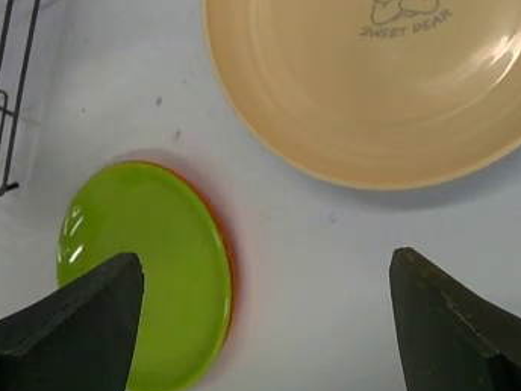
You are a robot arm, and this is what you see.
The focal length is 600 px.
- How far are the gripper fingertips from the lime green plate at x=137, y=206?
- Around 26.3cm, I'd say.
